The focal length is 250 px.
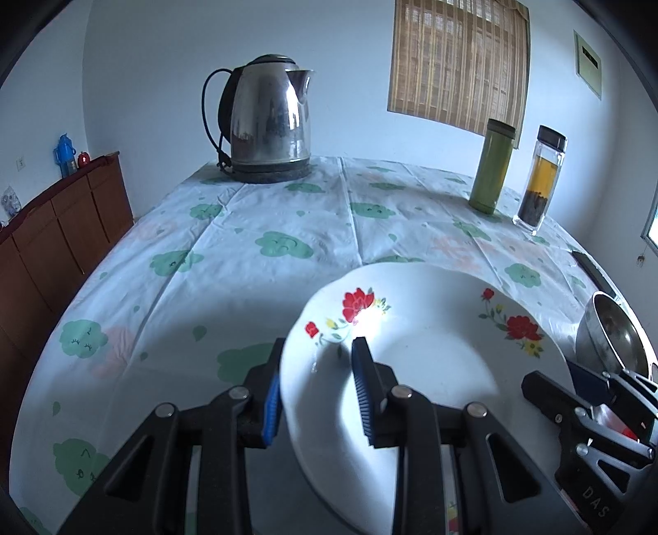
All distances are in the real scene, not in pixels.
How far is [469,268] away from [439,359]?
15.8 centimetres

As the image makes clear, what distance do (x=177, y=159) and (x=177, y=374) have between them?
197.8 cm

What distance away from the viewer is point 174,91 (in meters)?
1.167

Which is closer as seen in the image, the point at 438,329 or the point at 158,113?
the point at 438,329

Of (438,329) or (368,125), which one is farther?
(368,125)

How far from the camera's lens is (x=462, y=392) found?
12.5 centimetres

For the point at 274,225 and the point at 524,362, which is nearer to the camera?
the point at 524,362

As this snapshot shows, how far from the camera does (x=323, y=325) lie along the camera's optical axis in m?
0.126

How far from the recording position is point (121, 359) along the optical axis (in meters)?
0.139

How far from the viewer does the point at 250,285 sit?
213 mm

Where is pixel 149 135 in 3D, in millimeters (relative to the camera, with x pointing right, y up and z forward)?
(-1331, 1131, 1359)

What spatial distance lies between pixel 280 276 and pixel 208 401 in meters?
0.126

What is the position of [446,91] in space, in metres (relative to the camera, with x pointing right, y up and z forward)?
(0.871, 1.328, 1.222)

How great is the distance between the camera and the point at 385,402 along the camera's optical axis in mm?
74

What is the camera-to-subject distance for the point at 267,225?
293 mm

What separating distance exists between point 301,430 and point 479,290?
0.154 meters

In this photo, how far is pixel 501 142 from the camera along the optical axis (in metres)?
0.313
